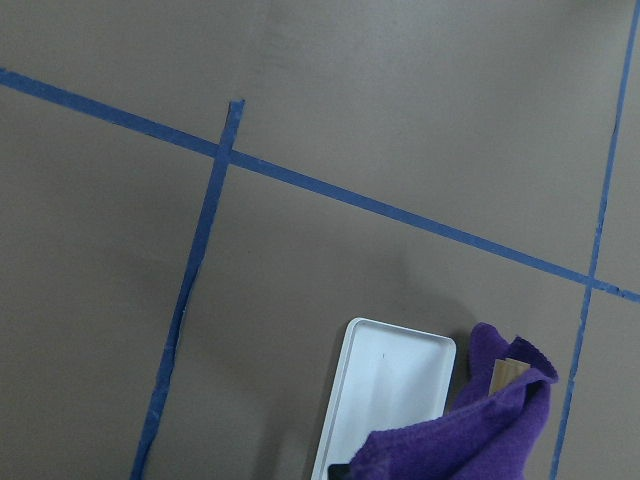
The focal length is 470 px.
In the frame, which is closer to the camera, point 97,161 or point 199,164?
point 97,161

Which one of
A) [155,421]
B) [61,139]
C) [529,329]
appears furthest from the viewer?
[529,329]

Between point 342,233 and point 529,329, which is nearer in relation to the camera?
point 342,233

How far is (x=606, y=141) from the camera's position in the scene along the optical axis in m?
0.498

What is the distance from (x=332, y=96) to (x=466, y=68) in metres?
0.140

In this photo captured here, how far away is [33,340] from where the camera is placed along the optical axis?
277 millimetres

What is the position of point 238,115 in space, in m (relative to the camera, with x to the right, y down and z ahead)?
(-0.058, -0.089, 0.327)

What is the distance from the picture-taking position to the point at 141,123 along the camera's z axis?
0.300 meters

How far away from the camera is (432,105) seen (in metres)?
0.398

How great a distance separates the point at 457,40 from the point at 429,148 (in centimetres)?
10.2

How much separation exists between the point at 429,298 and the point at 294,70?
0.710 ft

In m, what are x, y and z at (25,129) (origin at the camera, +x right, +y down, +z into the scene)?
(-0.174, -0.067, 0.273)

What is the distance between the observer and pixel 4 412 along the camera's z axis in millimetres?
271

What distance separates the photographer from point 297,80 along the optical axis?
0.345 m

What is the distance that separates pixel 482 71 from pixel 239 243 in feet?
0.896

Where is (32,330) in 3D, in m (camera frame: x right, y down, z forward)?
(-0.172, 0.052, 0.277)

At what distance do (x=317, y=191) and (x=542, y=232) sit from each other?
0.808ft

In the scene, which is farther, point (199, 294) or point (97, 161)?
point (199, 294)

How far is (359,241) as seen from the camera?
0.371 metres

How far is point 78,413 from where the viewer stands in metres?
0.288

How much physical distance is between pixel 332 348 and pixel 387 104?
0.659 ft

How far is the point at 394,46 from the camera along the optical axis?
1.250 feet

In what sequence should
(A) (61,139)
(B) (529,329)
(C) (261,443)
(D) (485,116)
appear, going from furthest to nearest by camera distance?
(B) (529,329)
(D) (485,116)
(C) (261,443)
(A) (61,139)
